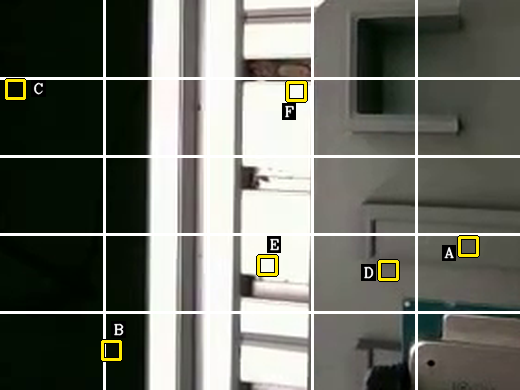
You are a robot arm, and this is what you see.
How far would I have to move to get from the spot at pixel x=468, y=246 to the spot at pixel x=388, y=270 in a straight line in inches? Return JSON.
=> {"answer_in": 1.0}
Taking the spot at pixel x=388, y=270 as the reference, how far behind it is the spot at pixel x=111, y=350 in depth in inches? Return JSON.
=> {"answer_in": 37.2}
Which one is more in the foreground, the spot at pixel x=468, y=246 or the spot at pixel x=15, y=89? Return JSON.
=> {"answer": "spot at pixel x=468, y=246"}
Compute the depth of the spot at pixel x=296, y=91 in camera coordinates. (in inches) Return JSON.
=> {"answer_in": 9.9}
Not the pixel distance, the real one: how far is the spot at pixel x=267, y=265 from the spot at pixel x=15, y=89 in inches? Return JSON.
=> {"answer_in": 41.8}
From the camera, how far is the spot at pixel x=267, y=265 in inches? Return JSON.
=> {"answer_in": 10.3}
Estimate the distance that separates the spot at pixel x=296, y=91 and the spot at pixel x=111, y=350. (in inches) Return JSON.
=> {"answer_in": 39.8}
